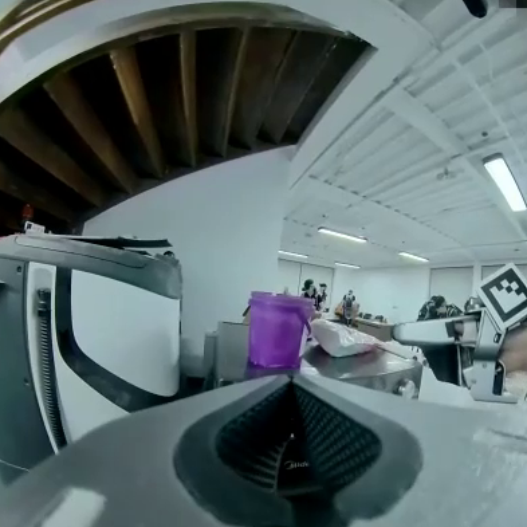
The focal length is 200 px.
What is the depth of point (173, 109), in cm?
86.5
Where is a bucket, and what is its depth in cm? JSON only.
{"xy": [275, 329], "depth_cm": 44.0}
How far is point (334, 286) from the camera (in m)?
5.28
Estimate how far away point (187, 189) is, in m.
1.54
